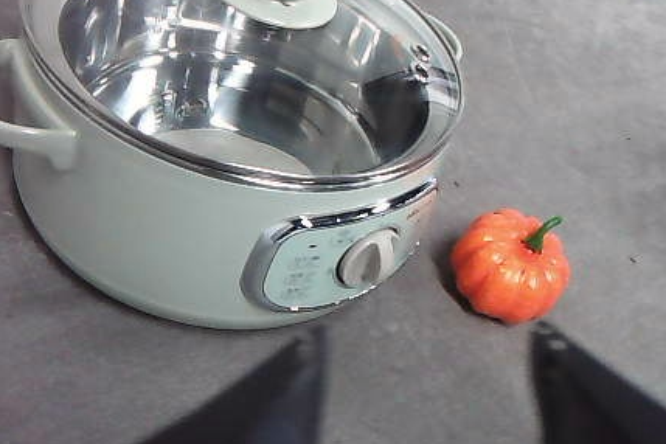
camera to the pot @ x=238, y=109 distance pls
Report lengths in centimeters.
51 cm

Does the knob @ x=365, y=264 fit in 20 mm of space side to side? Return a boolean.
false

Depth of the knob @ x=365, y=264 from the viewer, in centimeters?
37 cm

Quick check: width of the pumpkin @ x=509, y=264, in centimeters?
8 cm

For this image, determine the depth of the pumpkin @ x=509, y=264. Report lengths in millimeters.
471 mm

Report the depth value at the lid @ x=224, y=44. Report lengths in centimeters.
47 cm

